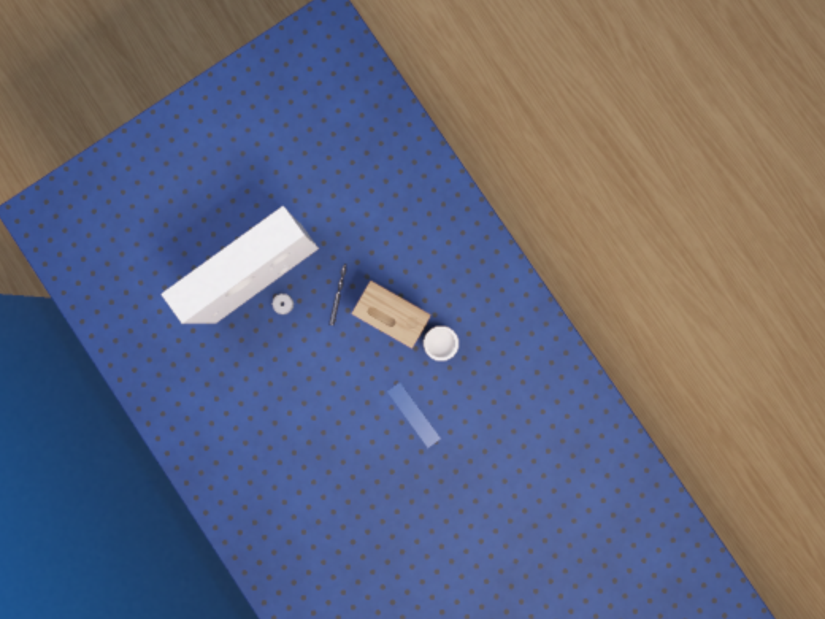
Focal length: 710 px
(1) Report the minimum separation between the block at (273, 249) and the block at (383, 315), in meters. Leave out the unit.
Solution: 0.08
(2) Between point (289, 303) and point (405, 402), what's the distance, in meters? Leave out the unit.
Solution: 0.18
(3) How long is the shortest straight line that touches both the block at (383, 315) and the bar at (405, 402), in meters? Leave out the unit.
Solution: 0.04
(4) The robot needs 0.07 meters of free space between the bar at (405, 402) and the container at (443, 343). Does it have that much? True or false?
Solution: False.
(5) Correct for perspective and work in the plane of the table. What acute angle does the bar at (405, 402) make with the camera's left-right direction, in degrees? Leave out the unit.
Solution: 54
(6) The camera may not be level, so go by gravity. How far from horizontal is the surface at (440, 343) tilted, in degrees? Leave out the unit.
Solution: 1
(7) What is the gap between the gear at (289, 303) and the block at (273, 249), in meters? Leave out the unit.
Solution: 0.02
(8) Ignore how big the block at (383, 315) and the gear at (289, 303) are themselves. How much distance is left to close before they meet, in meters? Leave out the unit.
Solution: 0.07
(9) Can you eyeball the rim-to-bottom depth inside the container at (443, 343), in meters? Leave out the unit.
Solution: 0.02
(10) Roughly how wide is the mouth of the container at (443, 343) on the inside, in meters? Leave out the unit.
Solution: 0.03
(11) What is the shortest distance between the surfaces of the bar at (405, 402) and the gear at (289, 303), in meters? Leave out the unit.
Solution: 0.15
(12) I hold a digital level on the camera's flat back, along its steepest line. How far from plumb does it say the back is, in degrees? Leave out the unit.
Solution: 89
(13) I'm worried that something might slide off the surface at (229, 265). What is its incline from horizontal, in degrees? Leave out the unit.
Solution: 0
